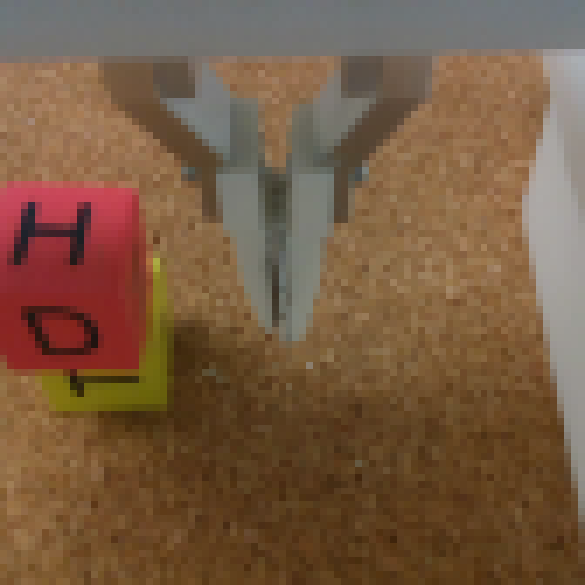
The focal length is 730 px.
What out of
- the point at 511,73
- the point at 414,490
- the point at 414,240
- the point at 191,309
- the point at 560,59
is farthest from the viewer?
the point at 511,73

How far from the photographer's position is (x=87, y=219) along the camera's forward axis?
170 millimetres

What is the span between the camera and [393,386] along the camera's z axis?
233mm

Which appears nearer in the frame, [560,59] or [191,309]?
[560,59]

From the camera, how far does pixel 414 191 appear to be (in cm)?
28.9

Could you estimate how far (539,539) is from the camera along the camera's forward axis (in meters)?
0.204

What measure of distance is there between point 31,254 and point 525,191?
0.195m

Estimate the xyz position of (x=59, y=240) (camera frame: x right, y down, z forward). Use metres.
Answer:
(-0.055, -0.012, 0.168)

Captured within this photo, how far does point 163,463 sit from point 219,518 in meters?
0.024

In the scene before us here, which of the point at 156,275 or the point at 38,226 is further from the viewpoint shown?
the point at 156,275

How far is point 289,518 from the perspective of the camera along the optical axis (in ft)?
0.672

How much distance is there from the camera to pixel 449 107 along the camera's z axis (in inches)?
12.72

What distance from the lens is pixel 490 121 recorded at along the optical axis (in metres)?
0.318

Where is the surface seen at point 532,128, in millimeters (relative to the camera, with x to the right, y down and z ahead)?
(100, -71, 316)

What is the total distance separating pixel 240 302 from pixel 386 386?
5.8 cm

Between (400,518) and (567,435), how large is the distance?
58mm

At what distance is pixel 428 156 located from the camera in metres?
0.302
